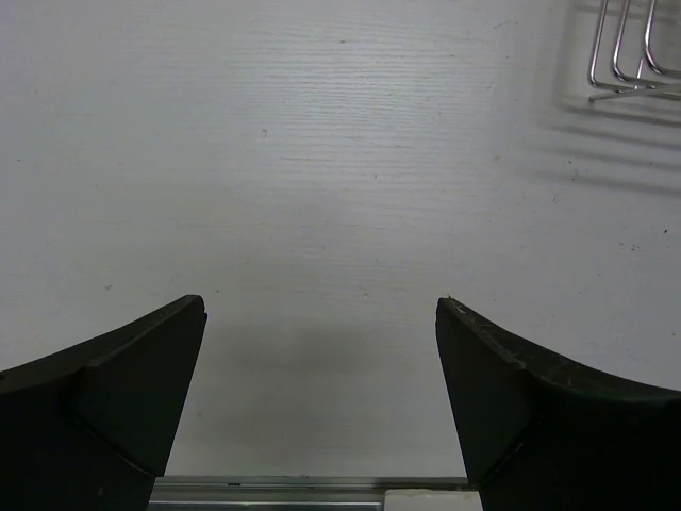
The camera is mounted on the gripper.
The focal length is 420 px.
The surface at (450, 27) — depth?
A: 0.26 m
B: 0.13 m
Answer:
A
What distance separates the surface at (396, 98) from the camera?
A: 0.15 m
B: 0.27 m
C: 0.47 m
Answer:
B
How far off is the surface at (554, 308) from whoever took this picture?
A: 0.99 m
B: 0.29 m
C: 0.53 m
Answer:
B
